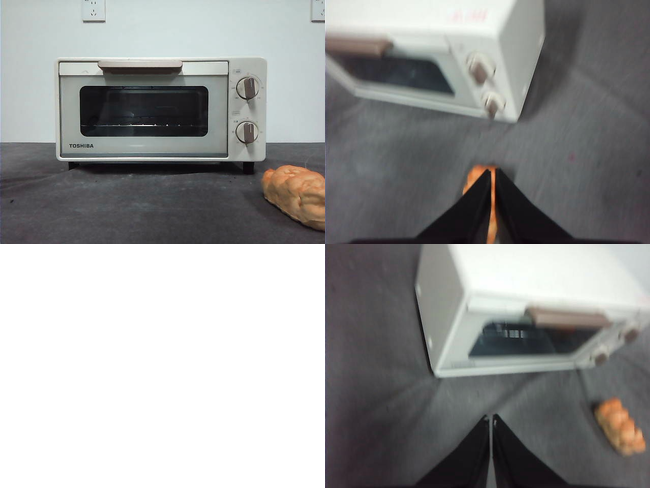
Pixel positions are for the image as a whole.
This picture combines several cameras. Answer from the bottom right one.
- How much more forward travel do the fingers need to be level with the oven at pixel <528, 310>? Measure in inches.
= 6.9
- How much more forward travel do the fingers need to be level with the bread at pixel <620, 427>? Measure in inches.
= 10.2
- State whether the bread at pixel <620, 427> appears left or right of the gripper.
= right
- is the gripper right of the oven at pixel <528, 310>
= no
